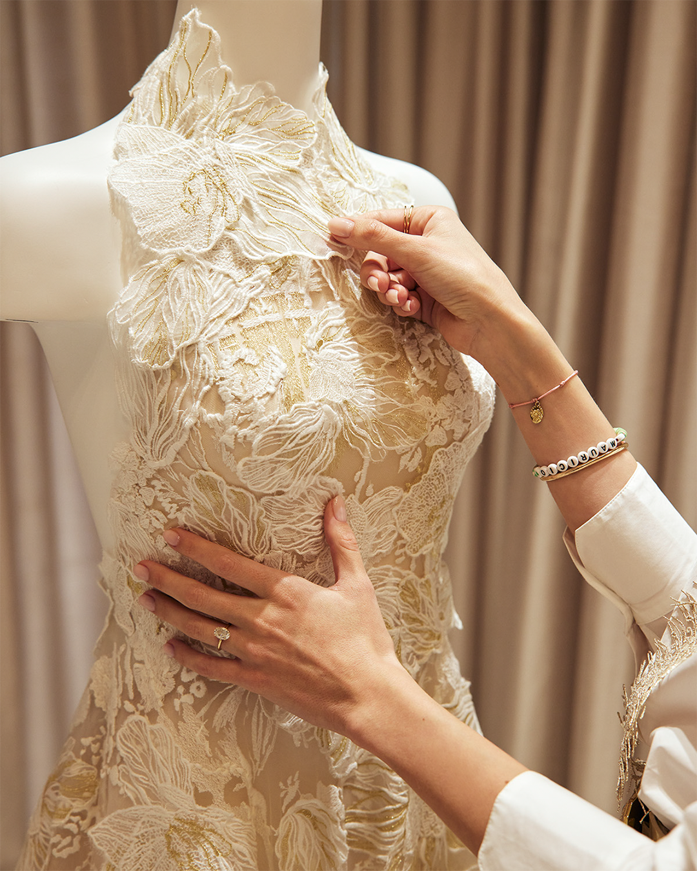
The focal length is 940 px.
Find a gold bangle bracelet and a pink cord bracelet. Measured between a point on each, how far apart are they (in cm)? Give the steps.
Gold bangle bracelet: pixel (585, 464), depth ≈ 58.1 cm
Pink cord bracelet: pixel (535, 402), depth ≈ 58.8 cm
Difference in the image plane ≈ 4.9 cm
Depth difference = 58.8 - 58.1 = 0.7 cm
Distance = √(difference in the image plane² + depth difference²) = √(4.9² + 0.7²) = 4.9 cm
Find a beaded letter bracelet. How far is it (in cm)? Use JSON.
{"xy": [583, 458], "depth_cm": 58.0}
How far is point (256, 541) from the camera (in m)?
0.539
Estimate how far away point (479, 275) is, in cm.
57.0
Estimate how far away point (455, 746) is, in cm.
47.7
